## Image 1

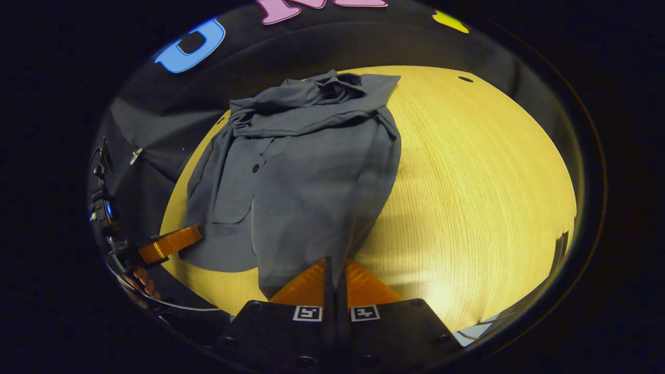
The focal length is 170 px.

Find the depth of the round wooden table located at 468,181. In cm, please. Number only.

15.0

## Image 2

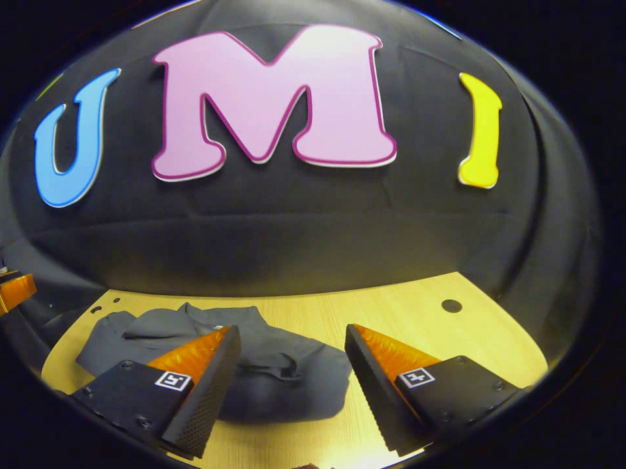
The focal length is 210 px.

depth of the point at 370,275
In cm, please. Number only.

44.7

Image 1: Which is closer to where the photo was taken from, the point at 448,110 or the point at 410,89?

point at 448,110

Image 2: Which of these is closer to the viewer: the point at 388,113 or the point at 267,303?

point at 388,113

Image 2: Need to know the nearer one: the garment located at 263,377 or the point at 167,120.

point at 167,120

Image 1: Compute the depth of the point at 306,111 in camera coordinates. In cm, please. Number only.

30.7

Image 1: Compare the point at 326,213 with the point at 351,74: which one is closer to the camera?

point at 326,213

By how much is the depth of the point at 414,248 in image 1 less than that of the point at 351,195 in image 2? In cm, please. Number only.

17.3

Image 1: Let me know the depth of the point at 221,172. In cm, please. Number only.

25.4

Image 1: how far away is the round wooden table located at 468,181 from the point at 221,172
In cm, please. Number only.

38.1

